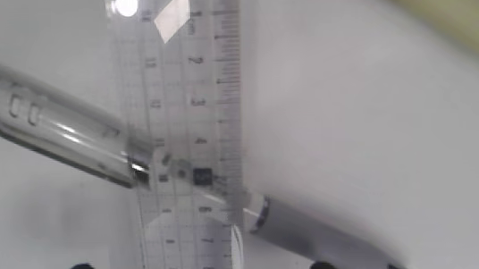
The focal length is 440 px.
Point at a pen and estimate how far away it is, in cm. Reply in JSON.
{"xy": [23, 109], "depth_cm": 11.0}
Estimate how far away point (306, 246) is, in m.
0.121
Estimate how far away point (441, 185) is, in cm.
12.2
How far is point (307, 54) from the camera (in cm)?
11.1
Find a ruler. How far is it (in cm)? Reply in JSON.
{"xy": [173, 28], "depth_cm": 10.6}
